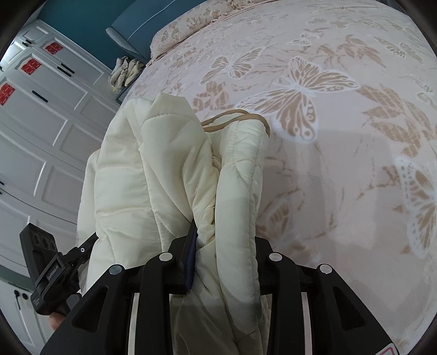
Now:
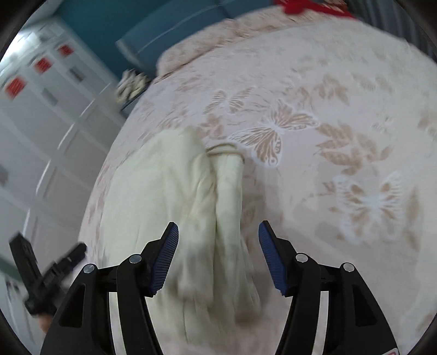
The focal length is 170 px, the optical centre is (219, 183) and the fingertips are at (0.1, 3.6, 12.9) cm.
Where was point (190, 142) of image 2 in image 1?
[172, 110]
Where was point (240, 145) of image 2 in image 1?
[254, 112]
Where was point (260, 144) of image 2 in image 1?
[284, 110]
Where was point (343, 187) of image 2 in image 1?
[407, 174]
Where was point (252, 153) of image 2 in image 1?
[274, 123]
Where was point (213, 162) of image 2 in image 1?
[214, 138]
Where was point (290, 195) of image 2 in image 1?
[341, 187]
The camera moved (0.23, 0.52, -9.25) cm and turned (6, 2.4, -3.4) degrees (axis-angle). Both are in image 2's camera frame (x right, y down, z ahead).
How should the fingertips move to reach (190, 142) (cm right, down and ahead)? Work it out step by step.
Match in image 1: (172, 110)
Lens distortion: too large to triangulate
Depth by eye ≈ 20.1 cm
Right of the camera ≈ -3.6 cm
Down from the camera ≈ -5.0 cm
From the fingertips = (right, down, depth) - fingertips = (-3.6, -5.0, 20.1) - (0.1, 3.6, 12.9) = (-3.7, -8.6, 7.2) cm
Between the fingers? no
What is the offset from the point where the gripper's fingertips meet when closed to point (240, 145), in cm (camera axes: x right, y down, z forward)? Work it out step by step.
Match in image 1: (254, 112)
Lens distortion: too large to triangulate
Depth by eye ≈ 30.2 cm
Right of the camera ≈ 3.8 cm
Down from the camera ≈ -7.0 cm
From the fingertips = (right, down, depth) - fingertips = (3.8, -7.0, 30.2) - (0.1, 3.6, 12.9) = (3.7, -10.6, 17.3) cm
Between the fingers? no
